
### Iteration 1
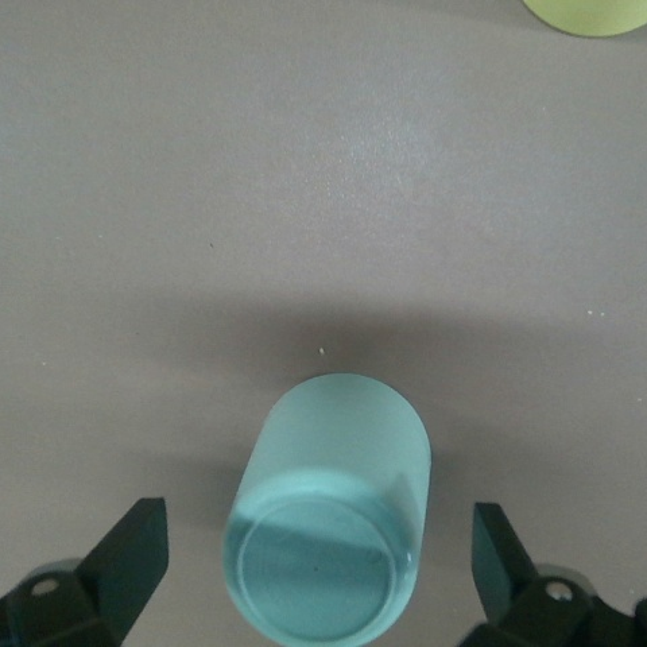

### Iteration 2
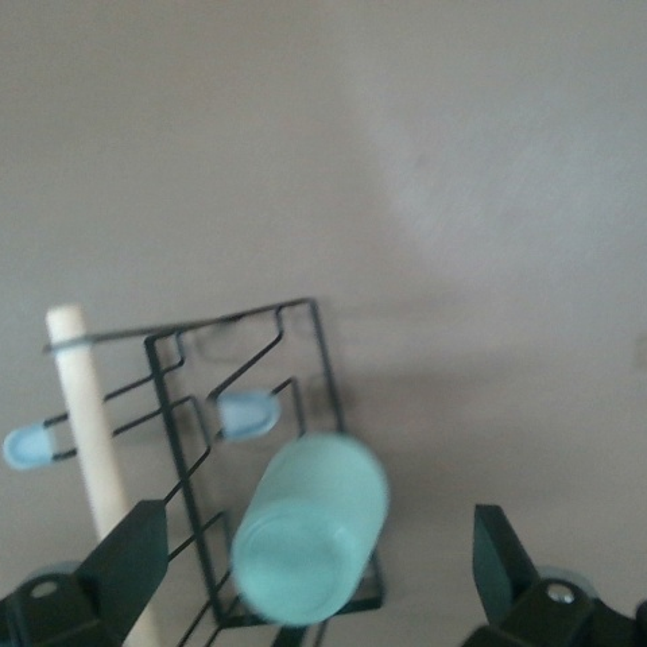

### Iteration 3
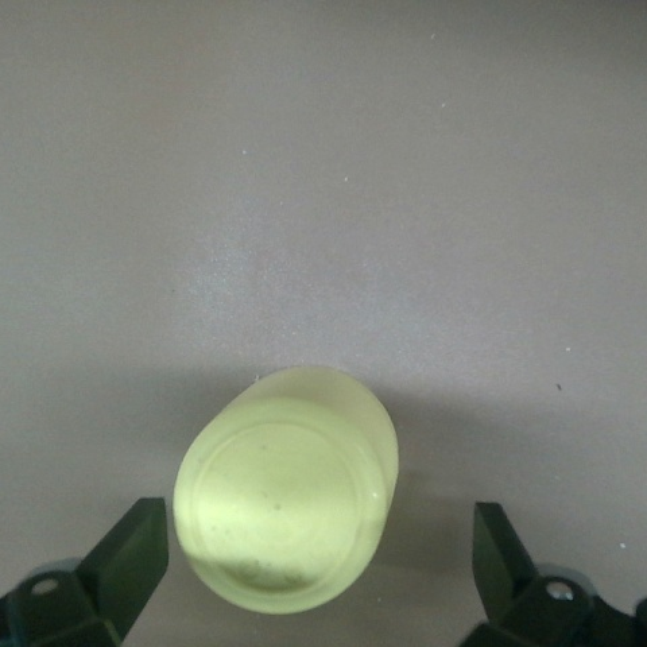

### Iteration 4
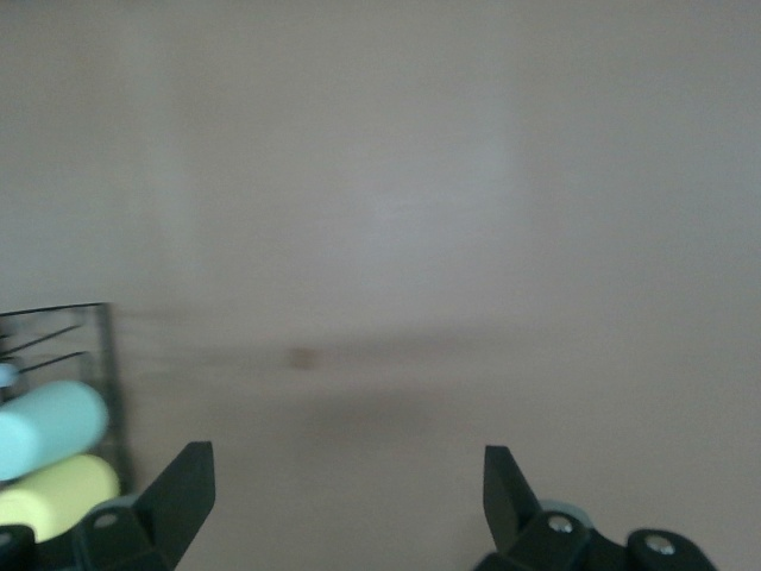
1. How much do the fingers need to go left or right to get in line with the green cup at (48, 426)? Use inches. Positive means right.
-10.8
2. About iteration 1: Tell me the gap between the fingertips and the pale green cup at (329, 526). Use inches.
0.9
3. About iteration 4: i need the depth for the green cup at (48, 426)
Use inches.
15.3
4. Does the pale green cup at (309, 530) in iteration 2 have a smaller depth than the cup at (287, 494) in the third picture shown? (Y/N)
N
